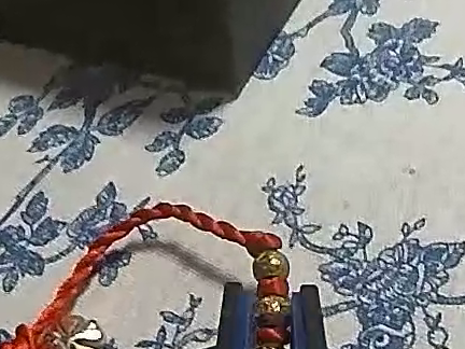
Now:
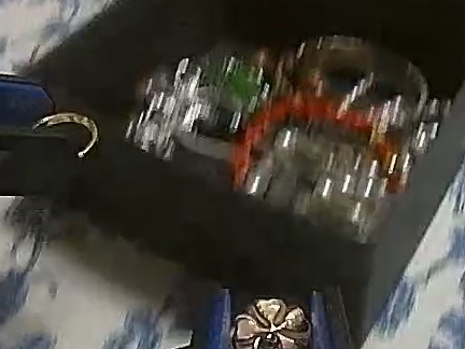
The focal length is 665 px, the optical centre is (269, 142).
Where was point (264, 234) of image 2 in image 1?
out of view
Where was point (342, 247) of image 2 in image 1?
out of view
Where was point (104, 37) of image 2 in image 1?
out of view
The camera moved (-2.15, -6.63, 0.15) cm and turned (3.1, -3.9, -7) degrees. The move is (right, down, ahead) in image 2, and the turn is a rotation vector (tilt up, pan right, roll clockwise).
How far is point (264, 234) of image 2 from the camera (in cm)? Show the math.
Same point in image 1: out of view, so can't triangulate
Depth ≈ 17.3 cm
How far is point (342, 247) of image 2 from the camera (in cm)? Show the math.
Same point in image 1: out of view, so can't triangulate
Depth ≈ 15.8 cm
